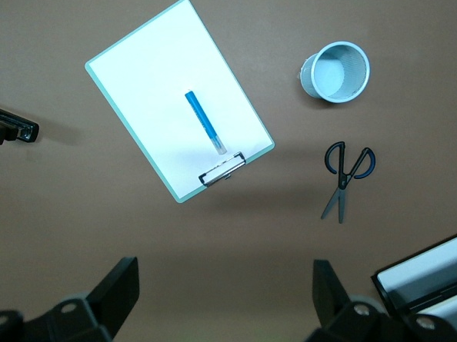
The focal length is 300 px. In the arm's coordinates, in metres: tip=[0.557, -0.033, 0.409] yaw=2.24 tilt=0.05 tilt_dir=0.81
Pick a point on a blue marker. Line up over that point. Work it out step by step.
Blue marker: pixel (190, 96)
Spot straight below the gripper: (238, 155)
Gap right in the picture ≈ -0.083 m
Gap up in the picture ≈ 0.111 m
Picture right, in the arm's axes = (cos(yaw), sin(yaw)) = (cos(2.24), sin(2.24)) = (-0.620, 0.784)
Picture up, in the arm's axes = (-sin(yaw), cos(yaw)) = (-0.784, -0.620)
Move = gap right * picture right + gap up * picture up = -0.083 * (-0.620, 0.784) + 0.111 * (-0.784, -0.620) = (-0.036, -0.134) m
New position = tip + move = (0.557, -0.033) + (-0.036, -0.134) = (0.521, -0.167) m
Length of the move = sqrt((-0.036)^2 + (-0.134)^2) = 0.139 m
Lined up already (within 0.02 m)? 0.139 >= 0.02, so no
